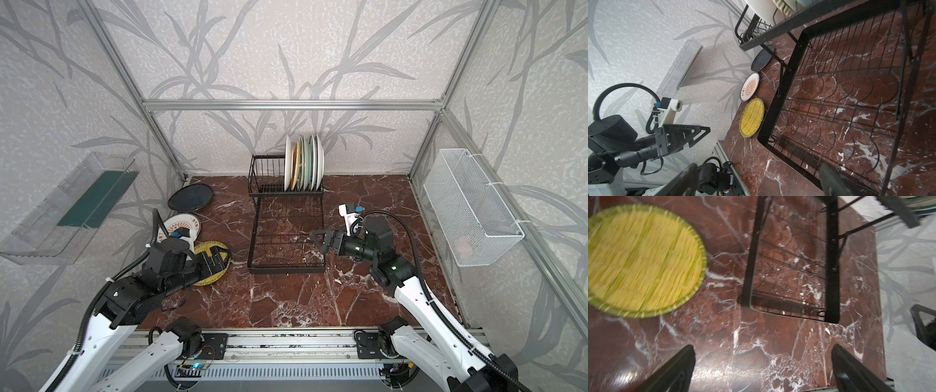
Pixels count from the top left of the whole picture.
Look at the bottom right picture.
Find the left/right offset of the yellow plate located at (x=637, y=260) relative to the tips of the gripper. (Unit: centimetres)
Left: 21.5 cm
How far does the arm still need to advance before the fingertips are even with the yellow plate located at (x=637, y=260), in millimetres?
158 mm
